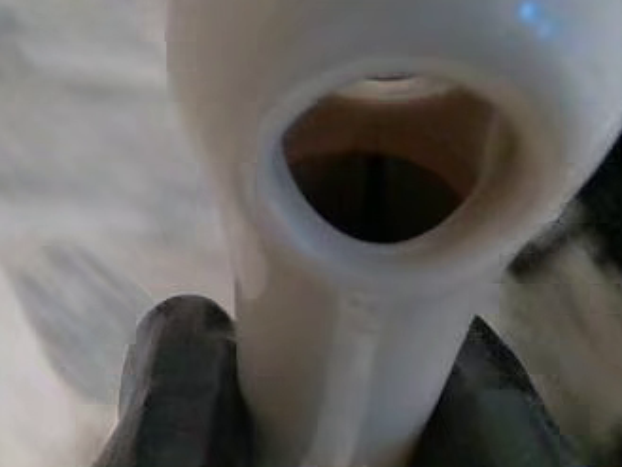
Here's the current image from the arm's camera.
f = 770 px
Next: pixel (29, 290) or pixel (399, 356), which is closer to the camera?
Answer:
pixel (399, 356)
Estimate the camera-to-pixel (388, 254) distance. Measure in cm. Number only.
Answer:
6.1
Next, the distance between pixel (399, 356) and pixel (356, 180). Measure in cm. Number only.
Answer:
1.6
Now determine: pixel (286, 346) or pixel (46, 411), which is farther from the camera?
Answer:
pixel (46, 411)
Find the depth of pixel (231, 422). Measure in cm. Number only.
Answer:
7.3
